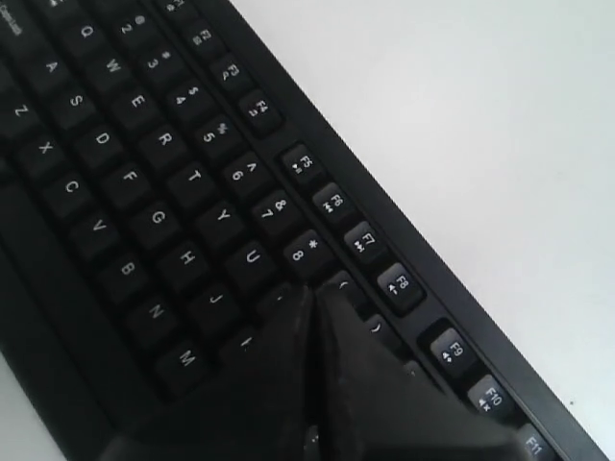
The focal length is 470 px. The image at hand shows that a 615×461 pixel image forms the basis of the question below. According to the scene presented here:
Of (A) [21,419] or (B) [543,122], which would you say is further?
(B) [543,122]

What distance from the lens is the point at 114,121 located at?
0.607 feet

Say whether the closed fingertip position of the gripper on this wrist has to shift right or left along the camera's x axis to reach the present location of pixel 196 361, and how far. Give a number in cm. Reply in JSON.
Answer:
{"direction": "left", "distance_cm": 3.9}

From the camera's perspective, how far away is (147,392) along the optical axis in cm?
16.1

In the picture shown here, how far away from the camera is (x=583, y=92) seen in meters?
0.22

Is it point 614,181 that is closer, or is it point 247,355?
point 247,355

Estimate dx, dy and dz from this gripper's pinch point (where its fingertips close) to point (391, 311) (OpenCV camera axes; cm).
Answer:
(2.9, 0.2, 4.8)

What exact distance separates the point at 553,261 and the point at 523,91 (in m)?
0.08

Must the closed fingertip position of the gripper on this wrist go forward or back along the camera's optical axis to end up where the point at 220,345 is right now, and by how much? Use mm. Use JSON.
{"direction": "forward", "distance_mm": 44}

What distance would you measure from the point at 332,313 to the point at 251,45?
0.440ft

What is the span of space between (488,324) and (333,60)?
13.0 cm

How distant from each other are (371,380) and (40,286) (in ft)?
0.47

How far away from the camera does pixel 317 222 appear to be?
0.18m

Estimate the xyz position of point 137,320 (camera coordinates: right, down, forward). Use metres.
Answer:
(-0.059, 0.038, 0.166)

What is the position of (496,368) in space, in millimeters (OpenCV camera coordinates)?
(66, 54, 165)

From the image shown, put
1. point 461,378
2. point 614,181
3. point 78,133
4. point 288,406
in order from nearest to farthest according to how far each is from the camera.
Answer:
1. point 288,406
2. point 461,378
3. point 78,133
4. point 614,181

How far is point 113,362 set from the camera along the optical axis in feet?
0.54

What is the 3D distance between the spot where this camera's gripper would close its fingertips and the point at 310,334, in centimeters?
2.3

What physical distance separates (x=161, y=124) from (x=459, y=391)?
0.15 metres

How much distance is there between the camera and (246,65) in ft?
0.63

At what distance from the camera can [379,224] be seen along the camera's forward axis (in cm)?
17.7

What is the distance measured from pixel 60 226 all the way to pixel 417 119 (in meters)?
0.15

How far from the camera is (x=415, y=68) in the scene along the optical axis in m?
0.22

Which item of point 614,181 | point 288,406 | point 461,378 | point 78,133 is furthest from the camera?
point 614,181

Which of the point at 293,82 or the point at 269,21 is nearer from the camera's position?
the point at 293,82

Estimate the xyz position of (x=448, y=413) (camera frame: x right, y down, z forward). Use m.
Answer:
(0.018, 0.026, 0.062)

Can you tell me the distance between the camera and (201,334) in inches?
6.50
